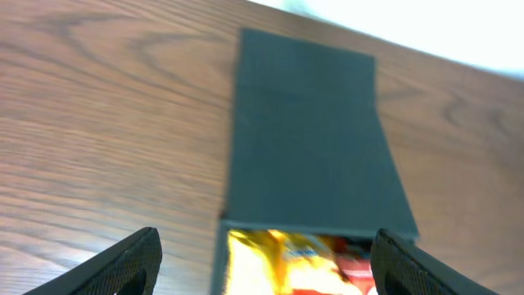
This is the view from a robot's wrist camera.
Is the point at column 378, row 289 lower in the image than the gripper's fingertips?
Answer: Yes
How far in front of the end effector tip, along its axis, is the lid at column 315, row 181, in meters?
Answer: Roughly 0.163 meters
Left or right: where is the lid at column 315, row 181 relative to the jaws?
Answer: Right
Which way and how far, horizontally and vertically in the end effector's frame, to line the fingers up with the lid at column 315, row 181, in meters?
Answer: Right 0.054 meters, then down 0.081 meters
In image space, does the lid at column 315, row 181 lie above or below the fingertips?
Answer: Above
